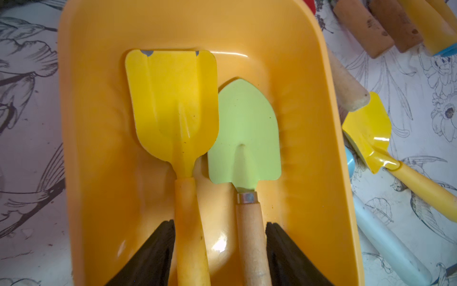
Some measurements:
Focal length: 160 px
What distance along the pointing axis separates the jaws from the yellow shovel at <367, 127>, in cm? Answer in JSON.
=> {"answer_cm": 11.3}
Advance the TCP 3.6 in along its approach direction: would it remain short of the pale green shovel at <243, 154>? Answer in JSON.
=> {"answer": false}
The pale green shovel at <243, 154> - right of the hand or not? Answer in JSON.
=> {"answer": true}
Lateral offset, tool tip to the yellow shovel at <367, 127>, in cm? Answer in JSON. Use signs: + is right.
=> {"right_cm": 17.3}
